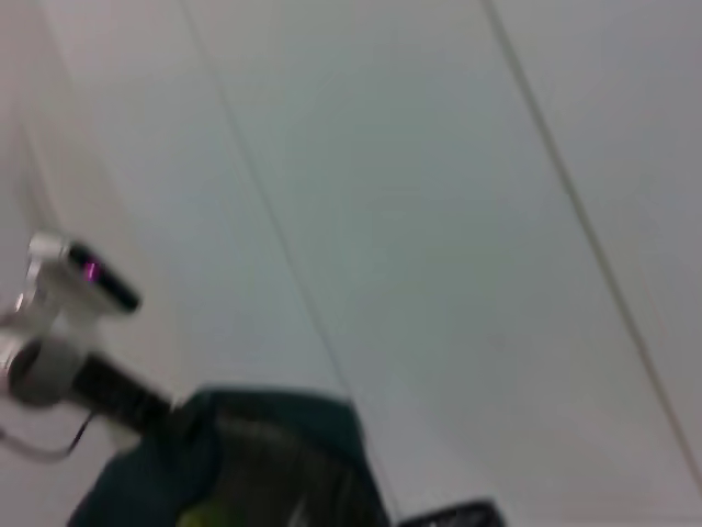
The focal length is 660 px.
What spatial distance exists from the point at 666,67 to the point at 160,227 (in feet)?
2.363

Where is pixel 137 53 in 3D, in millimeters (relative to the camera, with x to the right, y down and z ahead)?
(-290, -278, 880)

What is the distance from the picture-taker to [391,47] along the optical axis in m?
0.575

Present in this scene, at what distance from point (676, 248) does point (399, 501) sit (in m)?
0.404

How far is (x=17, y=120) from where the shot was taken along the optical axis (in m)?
1.271

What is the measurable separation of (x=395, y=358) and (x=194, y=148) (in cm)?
38.7

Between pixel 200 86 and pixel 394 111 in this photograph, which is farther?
pixel 200 86

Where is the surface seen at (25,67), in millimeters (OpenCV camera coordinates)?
(-582, -346, 1172)

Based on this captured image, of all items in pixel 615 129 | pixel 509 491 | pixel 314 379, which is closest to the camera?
pixel 615 129

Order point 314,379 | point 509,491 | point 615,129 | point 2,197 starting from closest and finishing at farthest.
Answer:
point 615,129 → point 509,491 → point 314,379 → point 2,197

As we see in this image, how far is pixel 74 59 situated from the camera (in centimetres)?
102.5

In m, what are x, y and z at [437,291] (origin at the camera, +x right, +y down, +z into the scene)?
(0.071, 0.024, 0.599)

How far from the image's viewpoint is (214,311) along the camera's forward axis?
904 millimetres

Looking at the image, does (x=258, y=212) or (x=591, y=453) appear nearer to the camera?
(x=591, y=453)

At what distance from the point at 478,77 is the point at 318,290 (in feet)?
0.997

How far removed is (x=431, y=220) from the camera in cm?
58.6

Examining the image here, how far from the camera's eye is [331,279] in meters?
0.708

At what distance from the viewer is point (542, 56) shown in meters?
0.480

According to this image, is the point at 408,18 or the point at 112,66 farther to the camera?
the point at 112,66

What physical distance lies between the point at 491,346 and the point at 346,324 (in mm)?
188

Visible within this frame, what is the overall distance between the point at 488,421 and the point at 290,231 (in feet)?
0.986

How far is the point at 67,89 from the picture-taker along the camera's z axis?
3.508ft

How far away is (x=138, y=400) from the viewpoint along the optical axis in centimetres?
45.0
